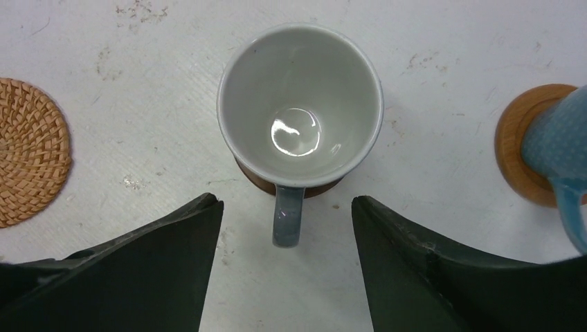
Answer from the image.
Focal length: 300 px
**Question:** If I slice the image with a vertical cut through the gripper, which piece, left or right, would not contain the light blue cup?
a. left
b. right
**Answer:** a.

**Question:** The arm nudges the light blue cup directly toward the tall cream ceramic mug. In which image direction does the light blue cup move, left or right?
a. right
b. left
**Answer:** b.

